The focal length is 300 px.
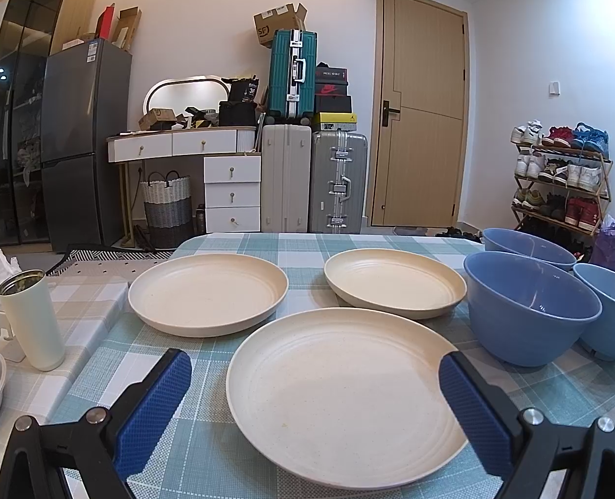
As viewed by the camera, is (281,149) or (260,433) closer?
(260,433)

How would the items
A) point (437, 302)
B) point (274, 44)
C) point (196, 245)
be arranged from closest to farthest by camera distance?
point (437, 302) < point (196, 245) < point (274, 44)

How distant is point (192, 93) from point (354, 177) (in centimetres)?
160.0

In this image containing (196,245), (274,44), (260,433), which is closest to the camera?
(260,433)

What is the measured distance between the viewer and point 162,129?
6.658 feet

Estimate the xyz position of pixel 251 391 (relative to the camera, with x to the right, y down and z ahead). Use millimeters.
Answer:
(-53, 132, 252)

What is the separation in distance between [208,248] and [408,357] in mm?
505

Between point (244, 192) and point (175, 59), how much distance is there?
148.2cm

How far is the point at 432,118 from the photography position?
2783mm

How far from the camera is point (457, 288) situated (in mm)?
458

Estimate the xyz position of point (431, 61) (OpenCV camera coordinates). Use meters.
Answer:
(1.313, -2.058, 2.564)

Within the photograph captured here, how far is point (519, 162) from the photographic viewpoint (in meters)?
1.954

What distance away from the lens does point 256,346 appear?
0.973 ft

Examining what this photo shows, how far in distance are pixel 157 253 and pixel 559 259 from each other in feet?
7.877

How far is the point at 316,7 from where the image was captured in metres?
2.186

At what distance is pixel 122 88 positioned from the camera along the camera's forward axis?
1.993 m

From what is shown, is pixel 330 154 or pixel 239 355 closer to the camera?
pixel 239 355

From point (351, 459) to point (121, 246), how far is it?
2681 mm

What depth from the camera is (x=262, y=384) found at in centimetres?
26.5

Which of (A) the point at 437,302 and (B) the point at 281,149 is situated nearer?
(A) the point at 437,302

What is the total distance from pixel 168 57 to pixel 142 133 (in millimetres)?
868

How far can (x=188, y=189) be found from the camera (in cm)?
228.9

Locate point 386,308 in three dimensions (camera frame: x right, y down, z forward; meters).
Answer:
(0.103, 0.076, 0.373)
